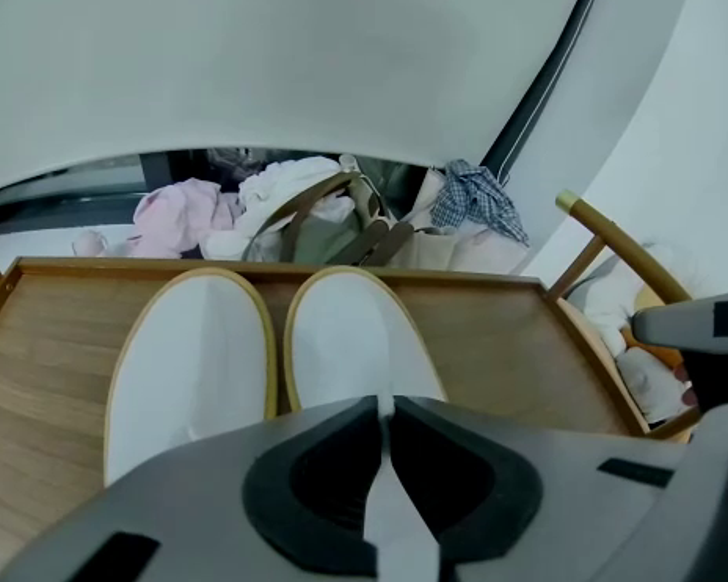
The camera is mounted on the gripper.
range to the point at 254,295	16.7 centimeters
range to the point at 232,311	15.5 centimeters
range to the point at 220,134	39.6 centimeters
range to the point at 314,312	16.4 centimeters
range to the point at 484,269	51.1 centimeters
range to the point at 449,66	37.5 centimeters
